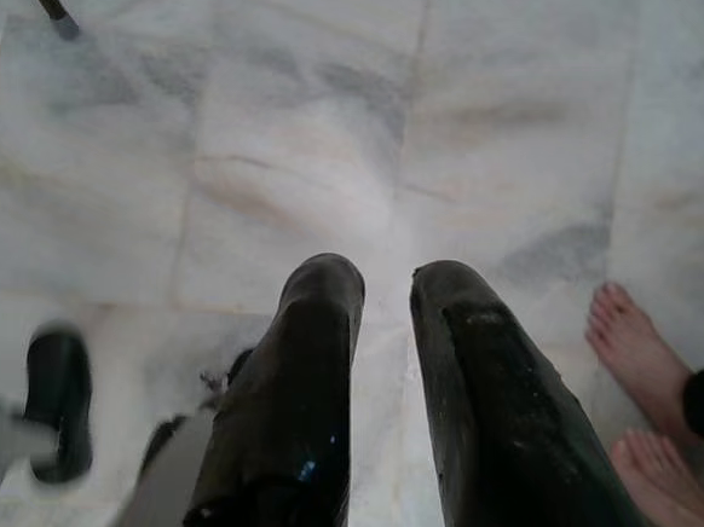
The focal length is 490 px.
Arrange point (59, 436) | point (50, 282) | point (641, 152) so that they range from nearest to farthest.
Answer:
point (59, 436)
point (50, 282)
point (641, 152)

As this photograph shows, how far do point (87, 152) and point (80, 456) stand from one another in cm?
36.9

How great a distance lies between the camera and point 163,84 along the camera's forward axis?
0.632 m

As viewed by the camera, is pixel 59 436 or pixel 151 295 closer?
pixel 59 436

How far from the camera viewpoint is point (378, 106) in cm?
65.9

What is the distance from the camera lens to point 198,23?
640mm

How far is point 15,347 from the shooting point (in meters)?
0.604

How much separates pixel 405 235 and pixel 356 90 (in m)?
0.209

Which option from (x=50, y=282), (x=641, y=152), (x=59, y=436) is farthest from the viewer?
(x=641, y=152)

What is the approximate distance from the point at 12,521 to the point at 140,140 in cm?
49.4

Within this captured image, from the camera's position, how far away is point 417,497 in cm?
64.3

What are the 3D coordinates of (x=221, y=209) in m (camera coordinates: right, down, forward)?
(-0.169, -0.070, 0.631)

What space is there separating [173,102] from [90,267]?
239mm

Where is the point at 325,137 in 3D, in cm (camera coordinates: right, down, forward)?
(-3.5, -17.0, 65.0)

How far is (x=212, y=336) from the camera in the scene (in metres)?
0.622

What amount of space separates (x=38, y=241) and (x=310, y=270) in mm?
657

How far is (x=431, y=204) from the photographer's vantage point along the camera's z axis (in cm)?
66.1

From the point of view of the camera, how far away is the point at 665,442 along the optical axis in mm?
590

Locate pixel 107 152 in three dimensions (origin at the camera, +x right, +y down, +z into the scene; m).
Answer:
(-0.316, -0.143, 0.621)

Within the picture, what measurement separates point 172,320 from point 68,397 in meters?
0.139

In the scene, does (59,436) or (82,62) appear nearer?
(59,436)

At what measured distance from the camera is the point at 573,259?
0.681 metres

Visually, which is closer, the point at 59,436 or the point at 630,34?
the point at 59,436
